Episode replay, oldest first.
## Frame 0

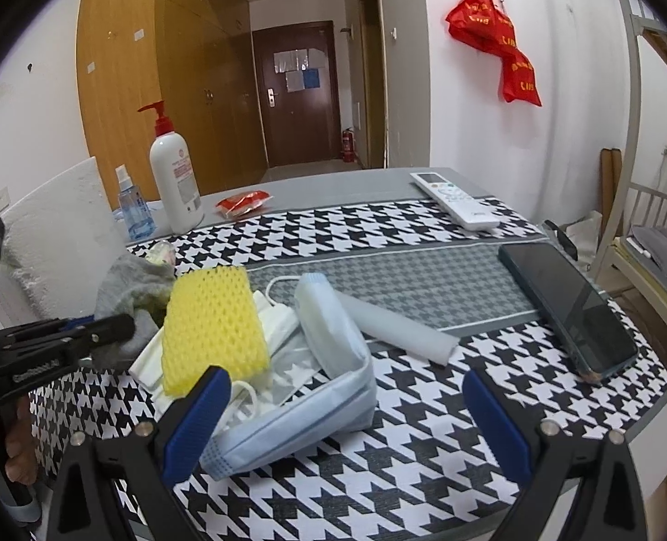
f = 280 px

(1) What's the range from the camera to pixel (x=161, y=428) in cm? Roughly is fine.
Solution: 6 cm
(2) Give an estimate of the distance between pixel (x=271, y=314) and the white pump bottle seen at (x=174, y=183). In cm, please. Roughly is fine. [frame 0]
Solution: 27 cm
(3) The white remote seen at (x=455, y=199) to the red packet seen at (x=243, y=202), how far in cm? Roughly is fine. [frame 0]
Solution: 28 cm
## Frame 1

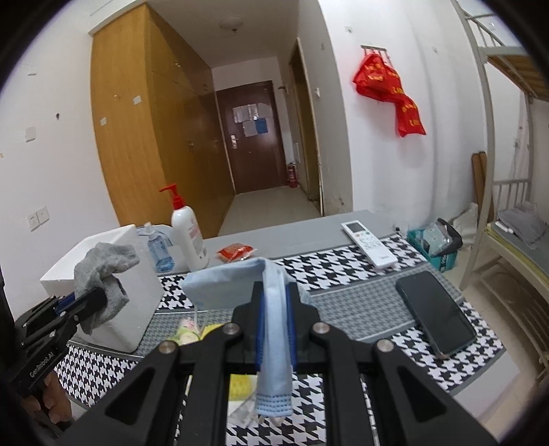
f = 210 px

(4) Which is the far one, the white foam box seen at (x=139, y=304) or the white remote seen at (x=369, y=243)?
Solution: the white remote
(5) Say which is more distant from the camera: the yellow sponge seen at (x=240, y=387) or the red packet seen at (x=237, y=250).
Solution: the red packet
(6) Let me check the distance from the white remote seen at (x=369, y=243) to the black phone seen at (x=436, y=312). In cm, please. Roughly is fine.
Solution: 21 cm
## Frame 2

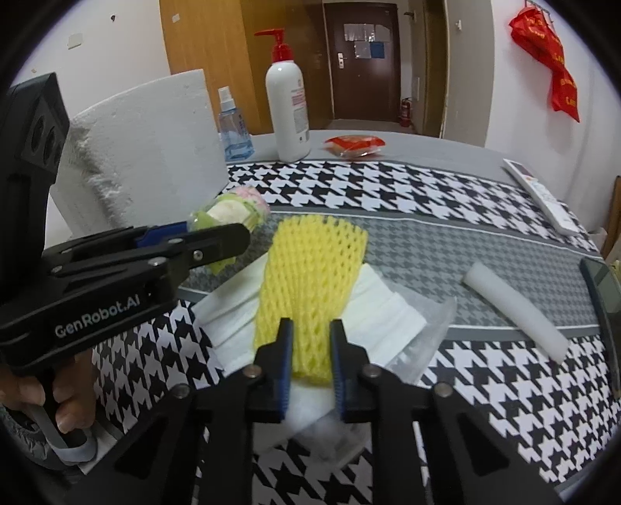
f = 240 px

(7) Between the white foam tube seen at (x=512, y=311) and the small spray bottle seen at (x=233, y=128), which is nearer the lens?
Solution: the white foam tube
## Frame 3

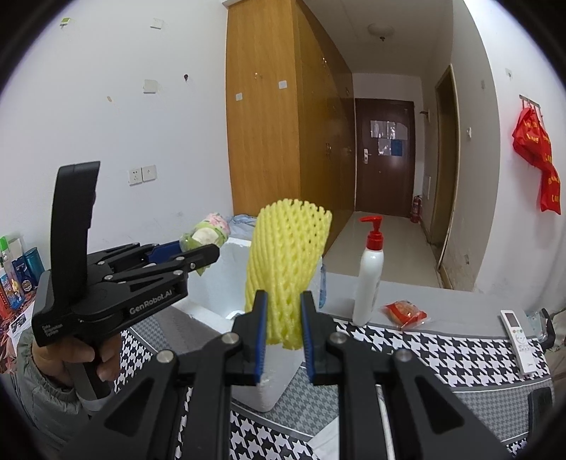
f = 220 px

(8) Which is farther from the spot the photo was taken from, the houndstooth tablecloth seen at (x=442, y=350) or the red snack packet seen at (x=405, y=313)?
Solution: the red snack packet
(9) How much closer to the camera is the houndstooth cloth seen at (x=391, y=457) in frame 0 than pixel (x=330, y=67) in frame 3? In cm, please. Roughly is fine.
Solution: 161 cm
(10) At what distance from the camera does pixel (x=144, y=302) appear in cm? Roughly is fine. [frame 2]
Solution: 6 cm
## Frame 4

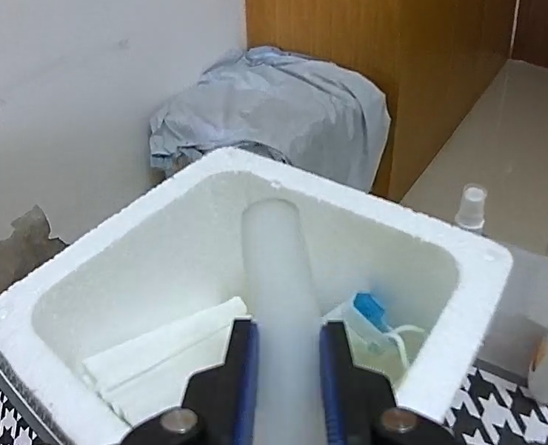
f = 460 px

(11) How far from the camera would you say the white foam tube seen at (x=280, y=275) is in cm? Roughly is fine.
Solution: 15 cm
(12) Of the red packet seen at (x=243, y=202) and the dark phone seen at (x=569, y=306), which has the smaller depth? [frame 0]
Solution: the dark phone
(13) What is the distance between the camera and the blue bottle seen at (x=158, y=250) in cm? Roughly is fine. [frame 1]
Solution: 45 cm
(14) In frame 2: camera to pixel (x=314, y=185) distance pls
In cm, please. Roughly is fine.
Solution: 26 cm
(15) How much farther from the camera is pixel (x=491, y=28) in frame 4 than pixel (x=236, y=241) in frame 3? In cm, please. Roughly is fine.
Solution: 195 cm
